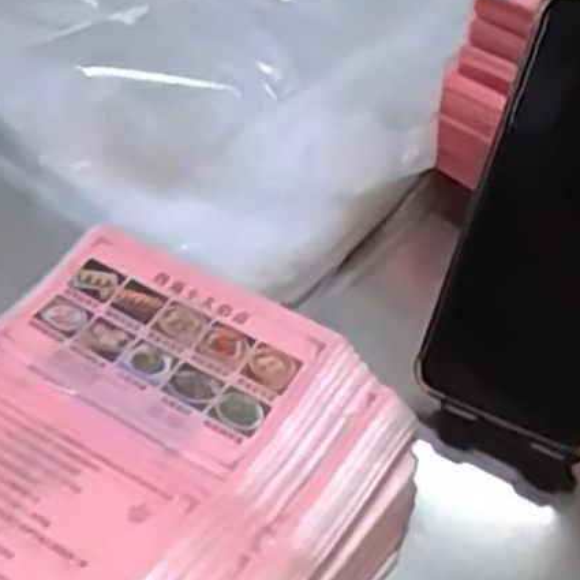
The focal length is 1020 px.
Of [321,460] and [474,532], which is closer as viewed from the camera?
[321,460]

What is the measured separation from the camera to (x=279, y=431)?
36.8cm

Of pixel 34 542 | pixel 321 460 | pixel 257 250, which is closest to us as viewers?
pixel 34 542

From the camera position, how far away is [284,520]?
34.5 centimetres

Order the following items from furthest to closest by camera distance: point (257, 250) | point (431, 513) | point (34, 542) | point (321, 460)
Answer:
point (257, 250) > point (431, 513) > point (321, 460) > point (34, 542)

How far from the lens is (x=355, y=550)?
1.164 ft

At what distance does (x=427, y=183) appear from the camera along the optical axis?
0.518 metres

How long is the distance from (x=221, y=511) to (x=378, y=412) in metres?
0.074

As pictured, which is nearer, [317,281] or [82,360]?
[82,360]

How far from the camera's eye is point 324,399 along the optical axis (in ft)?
1.239

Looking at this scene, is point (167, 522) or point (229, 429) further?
point (229, 429)

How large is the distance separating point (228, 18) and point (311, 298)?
0.644 feet

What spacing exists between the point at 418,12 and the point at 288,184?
19.7 centimetres

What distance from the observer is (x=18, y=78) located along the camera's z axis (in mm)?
530

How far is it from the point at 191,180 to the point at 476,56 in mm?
153

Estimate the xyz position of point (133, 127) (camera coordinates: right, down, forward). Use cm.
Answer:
(-7.9, -8.1, 51.4)

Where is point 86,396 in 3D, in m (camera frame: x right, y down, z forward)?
(-0.077, 0.040, 0.378)

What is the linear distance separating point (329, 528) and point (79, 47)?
0.949 ft

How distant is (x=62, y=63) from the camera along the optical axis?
0.513m

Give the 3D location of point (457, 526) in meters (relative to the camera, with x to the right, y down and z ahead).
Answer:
(0.072, 0.102, 0.435)

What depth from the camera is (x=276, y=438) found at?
36.5cm

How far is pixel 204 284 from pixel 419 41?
276 millimetres

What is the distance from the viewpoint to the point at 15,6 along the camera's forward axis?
22.87 inches
